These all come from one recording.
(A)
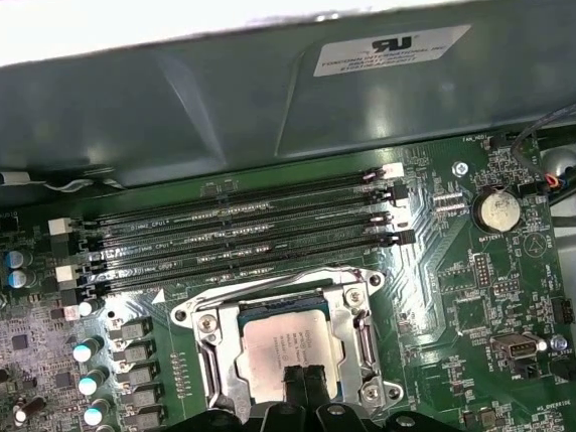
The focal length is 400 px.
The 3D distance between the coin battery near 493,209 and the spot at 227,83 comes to 0.158 metres.
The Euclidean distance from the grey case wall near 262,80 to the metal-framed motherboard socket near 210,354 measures 0.136 metres.
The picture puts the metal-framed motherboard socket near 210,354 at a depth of 0.181 metres.
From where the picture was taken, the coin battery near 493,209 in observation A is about 0.194 metres away.
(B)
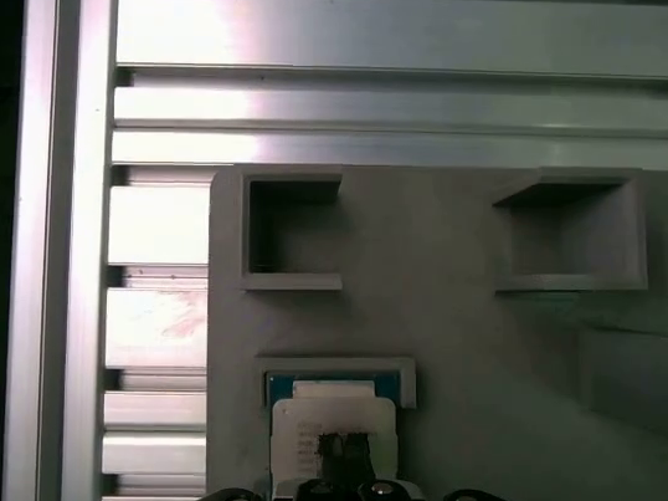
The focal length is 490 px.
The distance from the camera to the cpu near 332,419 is 0.164 metres.
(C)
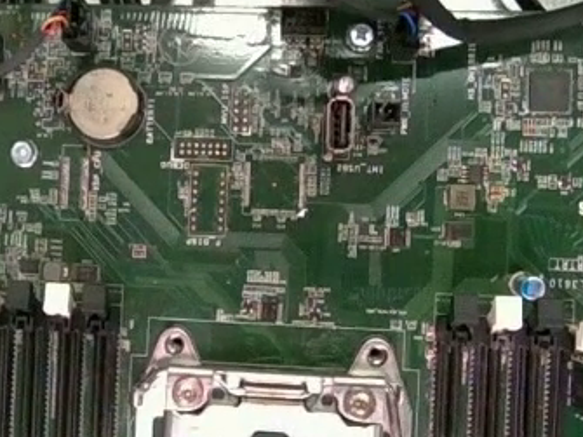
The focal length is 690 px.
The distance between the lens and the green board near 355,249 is 0.193 metres.
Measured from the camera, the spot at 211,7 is 0.196 metres away.
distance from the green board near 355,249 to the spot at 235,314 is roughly 0.038 metres
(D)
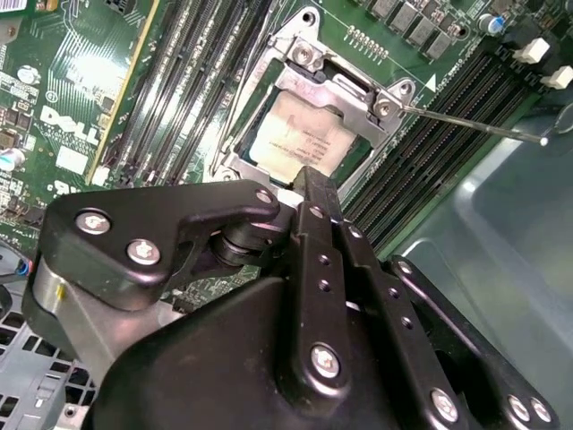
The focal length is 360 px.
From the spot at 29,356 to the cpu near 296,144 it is 0.217 metres.
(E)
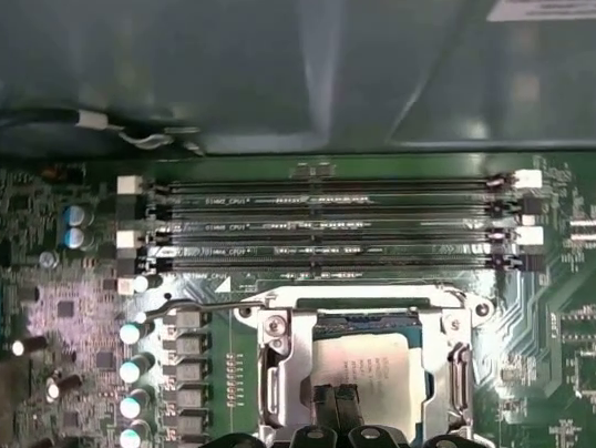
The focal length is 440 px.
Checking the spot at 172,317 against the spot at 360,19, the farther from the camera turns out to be the spot at 172,317.
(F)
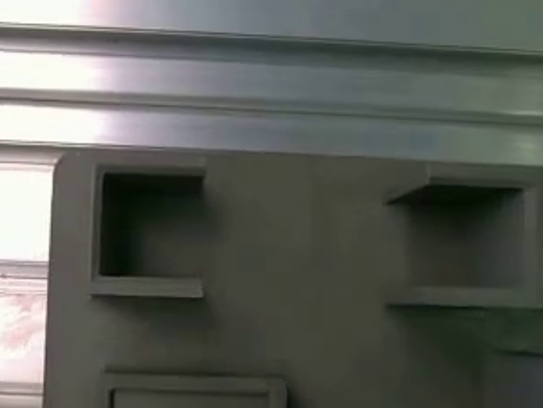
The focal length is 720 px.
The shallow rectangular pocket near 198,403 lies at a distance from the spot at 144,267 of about 0.046 metres.
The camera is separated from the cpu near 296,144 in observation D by 0.171 metres.
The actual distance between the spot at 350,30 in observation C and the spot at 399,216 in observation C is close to 0.053 metres.
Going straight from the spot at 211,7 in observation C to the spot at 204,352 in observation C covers 0.097 metres.
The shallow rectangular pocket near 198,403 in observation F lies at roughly 0.210 metres from the camera.
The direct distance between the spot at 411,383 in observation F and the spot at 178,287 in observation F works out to 0.089 metres.
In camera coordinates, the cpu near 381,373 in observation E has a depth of 0.164 metres.
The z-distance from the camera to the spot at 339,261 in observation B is 0.185 metres.
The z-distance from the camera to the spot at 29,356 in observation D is 0.224 metres.
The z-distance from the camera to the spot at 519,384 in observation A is 0.197 metres.
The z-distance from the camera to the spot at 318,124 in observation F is 0.246 metres.
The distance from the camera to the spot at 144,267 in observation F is 0.225 metres.
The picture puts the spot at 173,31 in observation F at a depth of 0.241 metres.
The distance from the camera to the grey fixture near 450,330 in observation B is 0.185 metres.
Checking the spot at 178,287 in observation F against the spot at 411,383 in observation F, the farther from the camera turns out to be the spot at 411,383 in observation F.
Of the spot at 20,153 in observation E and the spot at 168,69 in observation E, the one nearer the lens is the spot at 168,69 in observation E.
